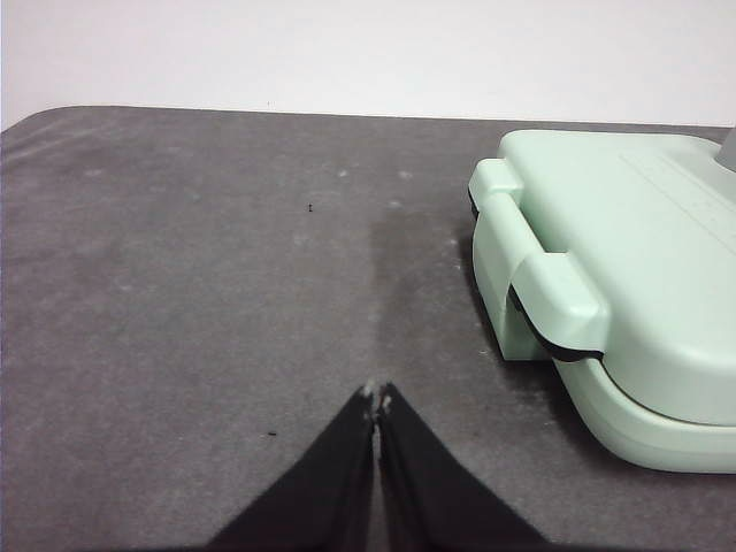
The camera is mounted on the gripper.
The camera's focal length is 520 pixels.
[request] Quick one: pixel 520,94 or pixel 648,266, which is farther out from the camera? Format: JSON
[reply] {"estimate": "pixel 520,94"}
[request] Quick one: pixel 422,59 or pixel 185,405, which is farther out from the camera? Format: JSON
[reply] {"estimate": "pixel 422,59"}
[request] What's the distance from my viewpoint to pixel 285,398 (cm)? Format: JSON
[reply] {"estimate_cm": 27.1}
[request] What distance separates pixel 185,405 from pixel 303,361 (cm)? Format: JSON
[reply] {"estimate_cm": 6.5}
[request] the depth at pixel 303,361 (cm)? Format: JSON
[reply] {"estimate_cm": 29.5}
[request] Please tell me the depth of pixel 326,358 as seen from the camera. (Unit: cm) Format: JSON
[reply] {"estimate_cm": 29.8}
